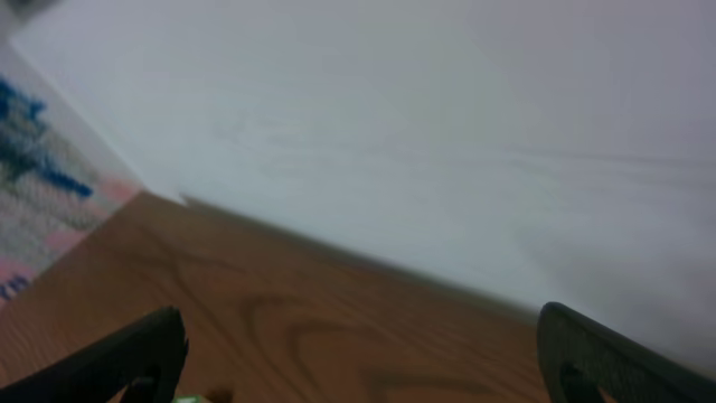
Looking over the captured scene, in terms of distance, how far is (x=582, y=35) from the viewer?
16.2 centimetres

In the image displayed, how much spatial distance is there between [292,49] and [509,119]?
170 millimetres

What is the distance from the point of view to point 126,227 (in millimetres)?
724

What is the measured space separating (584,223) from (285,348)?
303 millimetres

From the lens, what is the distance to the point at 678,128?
0.167m

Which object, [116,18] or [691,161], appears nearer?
[691,161]

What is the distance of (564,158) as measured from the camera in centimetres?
21.1

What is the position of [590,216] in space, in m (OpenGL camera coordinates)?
(0.151, -0.011, -0.230)

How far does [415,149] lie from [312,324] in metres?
0.228

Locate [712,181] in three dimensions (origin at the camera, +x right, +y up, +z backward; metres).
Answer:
(0.174, 0.009, -0.175)

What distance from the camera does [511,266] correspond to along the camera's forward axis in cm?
31.1

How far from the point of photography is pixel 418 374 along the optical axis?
315 millimetres

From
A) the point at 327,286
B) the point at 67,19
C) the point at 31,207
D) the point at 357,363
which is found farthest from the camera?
the point at 31,207

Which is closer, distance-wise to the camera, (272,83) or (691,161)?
(691,161)

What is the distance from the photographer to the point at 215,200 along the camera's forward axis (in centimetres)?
65.3

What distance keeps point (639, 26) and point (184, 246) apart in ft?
2.024

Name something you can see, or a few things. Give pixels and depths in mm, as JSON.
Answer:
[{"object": "white wall", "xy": [449, 133], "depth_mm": 249}]

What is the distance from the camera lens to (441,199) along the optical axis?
0.301 metres
